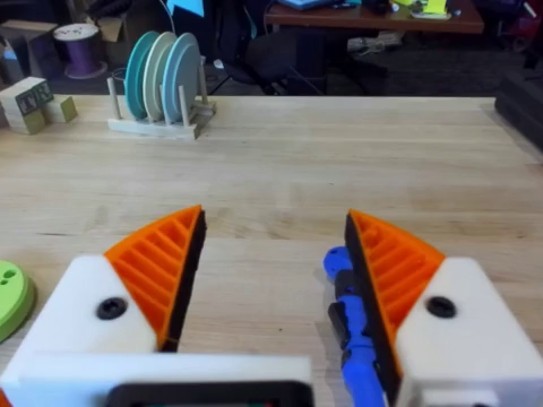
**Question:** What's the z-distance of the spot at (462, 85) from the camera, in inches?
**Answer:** About 103.4 in from the camera.

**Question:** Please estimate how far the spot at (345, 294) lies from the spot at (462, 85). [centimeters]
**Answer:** Best guess: 271.0 cm.

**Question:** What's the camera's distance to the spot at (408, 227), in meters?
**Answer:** Around 0.416 m.

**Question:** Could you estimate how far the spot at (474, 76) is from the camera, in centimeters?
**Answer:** It's 272.8 cm away.

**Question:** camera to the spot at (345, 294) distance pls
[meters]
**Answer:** It's about 0.315 m away.

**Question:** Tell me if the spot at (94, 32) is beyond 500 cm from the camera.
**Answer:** nope

